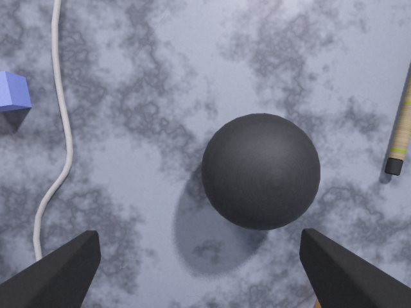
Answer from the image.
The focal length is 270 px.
Q1. camera to the cube at (13, 92) distance pls
(1) 7.6cm (2) 5.2cm (3) 16.0cm (4) 11.0cm
A1. (3) 16.0cm

Q2. How much depth separates the ball at (261, 171) from point (84, 196)?
(1) 6.2cm (2) 11.1cm
A2. (1) 6.2cm

Q3. Tell me which of point (392, 26) and point (219, 134) sits nearer to the lens.
(1) point (392, 26) (2) point (219, 134)
A3. (2) point (219, 134)

Q4. Say the depth of point (235, 100).
(1) 12.8cm (2) 18.4cm
A4. (2) 18.4cm

